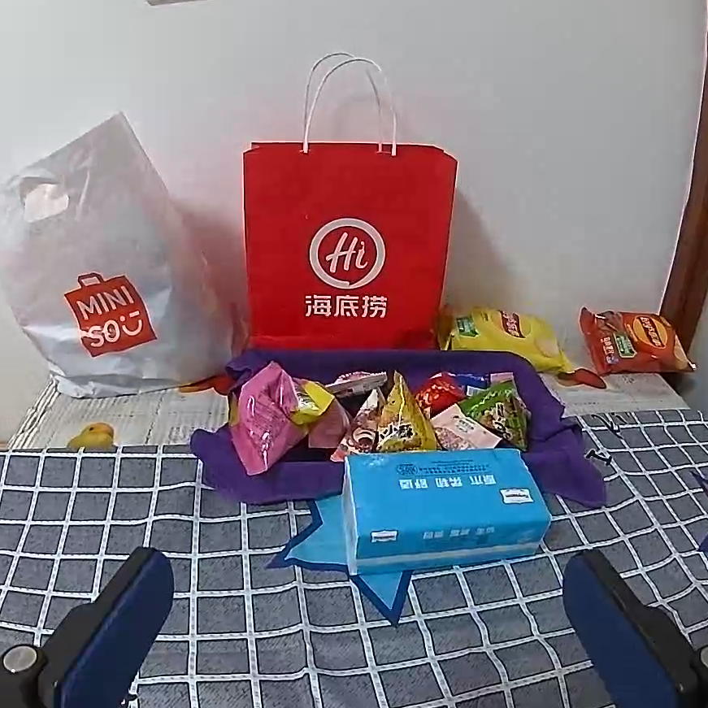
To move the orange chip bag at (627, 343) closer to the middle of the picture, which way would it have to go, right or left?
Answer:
Left.
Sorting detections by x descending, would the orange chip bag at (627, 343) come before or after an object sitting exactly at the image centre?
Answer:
Before.
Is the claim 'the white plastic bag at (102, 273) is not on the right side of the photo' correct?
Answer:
Yes.
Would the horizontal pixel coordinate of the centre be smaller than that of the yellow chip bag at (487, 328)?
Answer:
Yes.
